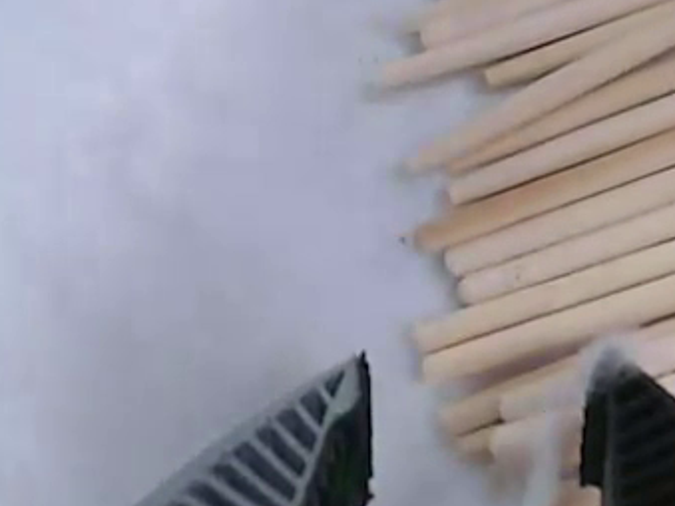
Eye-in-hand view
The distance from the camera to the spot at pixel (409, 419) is 14 centimeters.
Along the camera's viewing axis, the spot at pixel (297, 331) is 15 centimeters out.
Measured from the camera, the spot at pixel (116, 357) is 17 centimeters away.
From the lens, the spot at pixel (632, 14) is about 13 centimeters away.
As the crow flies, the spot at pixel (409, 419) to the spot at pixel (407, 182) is 4 centimeters.
